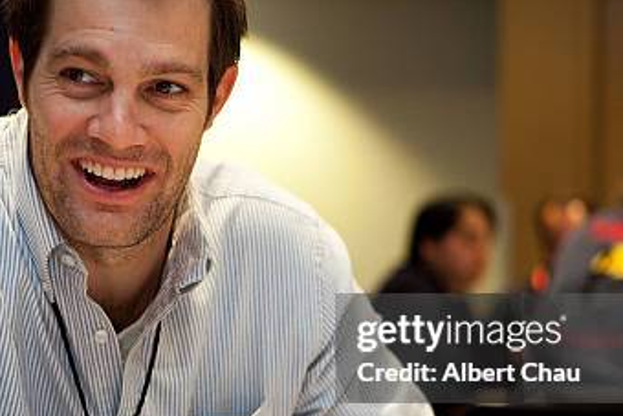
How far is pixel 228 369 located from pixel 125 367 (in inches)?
4.8

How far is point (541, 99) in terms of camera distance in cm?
623

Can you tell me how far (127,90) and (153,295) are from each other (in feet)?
0.89

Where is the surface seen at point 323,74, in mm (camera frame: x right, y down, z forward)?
(53, -600, 6975)

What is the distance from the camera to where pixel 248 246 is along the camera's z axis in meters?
1.68

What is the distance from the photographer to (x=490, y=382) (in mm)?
1577

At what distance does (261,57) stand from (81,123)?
551 cm

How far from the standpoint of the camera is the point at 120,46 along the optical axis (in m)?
1.43

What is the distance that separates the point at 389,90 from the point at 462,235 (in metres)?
2.20

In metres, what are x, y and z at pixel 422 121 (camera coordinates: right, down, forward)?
(0.50, -0.39, 7.07)

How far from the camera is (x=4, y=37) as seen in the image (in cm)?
169

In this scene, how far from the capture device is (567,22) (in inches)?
245

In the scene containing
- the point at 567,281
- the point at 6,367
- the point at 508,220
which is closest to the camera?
the point at 6,367

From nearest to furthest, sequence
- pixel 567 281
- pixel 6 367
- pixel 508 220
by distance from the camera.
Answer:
pixel 6 367 → pixel 567 281 → pixel 508 220

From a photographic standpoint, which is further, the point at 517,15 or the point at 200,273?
the point at 517,15

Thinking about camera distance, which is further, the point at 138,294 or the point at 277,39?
the point at 277,39

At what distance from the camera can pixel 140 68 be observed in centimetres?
144

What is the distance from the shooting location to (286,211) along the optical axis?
1744mm

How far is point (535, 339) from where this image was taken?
1586mm

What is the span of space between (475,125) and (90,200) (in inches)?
223

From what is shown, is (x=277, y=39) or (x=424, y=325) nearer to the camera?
(x=424, y=325)

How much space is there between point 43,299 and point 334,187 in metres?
5.44

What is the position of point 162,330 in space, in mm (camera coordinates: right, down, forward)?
(-152, 125, 1569)
